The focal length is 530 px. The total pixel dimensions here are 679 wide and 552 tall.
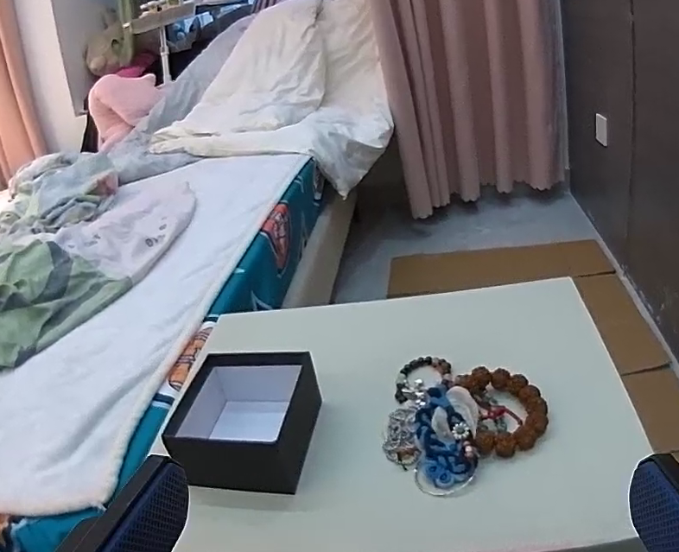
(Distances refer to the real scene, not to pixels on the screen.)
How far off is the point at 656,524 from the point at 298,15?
83.55 inches

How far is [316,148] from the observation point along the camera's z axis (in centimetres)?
140.7

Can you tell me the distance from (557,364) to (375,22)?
4.749ft

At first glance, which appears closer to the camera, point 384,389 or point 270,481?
point 270,481

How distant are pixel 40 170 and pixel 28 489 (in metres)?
1.293

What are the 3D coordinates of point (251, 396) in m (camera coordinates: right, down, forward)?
(-0.087, 0.116, 0.509)

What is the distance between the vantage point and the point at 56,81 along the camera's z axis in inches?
82.39

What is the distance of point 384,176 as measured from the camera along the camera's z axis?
6.763 ft

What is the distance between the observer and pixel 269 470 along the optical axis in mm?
391

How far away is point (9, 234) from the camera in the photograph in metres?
1.122

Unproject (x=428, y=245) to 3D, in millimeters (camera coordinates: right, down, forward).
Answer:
(299, -103, 1778)

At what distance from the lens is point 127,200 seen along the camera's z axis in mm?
1364

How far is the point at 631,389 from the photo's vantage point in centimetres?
98.2

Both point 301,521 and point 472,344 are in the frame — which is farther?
point 472,344

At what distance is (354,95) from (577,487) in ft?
5.482

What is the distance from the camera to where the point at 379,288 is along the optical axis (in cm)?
159.0

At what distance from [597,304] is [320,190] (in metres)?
0.808

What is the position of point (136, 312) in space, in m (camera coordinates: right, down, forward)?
(-0.299, 0.049, 0.740)

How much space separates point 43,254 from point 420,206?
4.165 ft

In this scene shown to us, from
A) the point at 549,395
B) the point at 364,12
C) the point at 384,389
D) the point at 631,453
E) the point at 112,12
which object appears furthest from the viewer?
the point at 112,12

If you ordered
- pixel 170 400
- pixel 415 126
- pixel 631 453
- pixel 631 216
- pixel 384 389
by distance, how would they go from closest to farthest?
1. pixel 631 453
2. pixel 384 389
3. pixel 170 400
4. pixel 631 216
5. pixel 415 126

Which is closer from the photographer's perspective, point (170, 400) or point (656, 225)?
point (170, 400)

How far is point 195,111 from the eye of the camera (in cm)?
180.3
